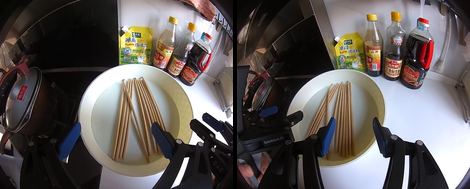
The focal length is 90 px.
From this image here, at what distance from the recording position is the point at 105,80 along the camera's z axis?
0.828ft

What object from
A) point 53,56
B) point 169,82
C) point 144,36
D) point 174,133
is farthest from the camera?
point 53,56

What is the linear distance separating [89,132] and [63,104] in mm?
117

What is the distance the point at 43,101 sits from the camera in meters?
0.15

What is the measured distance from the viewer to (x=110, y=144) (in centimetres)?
19.4

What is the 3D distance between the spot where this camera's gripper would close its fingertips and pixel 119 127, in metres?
0.09

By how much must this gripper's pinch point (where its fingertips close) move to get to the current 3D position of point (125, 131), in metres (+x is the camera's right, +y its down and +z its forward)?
(0.022, 0.049, 0.075)

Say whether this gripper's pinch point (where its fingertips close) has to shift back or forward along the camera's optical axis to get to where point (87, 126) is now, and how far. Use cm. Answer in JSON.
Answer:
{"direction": "forward", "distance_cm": 6.0}

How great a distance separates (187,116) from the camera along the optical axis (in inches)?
7.27

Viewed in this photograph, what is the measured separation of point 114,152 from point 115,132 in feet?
0.17

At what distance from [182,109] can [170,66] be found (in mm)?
192

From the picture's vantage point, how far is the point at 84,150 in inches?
7.71

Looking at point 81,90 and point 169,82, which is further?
point 81,90

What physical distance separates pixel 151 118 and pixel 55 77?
17.19 inches

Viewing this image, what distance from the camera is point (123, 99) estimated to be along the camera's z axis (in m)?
0.25

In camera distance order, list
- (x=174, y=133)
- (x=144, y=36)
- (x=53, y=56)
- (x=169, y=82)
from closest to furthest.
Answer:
(x=174, y=133) < (x=169, y=82) < (x=144, y=36) < (x=53, y=56)

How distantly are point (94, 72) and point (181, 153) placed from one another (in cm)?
36.6

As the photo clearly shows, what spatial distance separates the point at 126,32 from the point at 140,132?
33.6 cm

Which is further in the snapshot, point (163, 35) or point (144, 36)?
point (144, 36)

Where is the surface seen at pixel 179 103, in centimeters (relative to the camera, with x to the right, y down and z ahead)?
(19.7, 1.9, 22.5)

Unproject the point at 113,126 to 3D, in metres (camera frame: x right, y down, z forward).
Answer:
(-0.008, 0.075, 0.217)

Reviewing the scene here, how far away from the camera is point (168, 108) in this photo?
0.779ft

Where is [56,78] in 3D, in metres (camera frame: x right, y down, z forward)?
(-0.280, -0.088, 0.347)

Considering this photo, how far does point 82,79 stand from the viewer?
334 millimetres

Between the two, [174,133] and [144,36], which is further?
[144,36]

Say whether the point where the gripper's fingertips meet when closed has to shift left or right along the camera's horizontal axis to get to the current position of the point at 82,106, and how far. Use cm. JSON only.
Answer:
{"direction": "left", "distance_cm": 7.5}

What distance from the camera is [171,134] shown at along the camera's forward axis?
0.20 metres
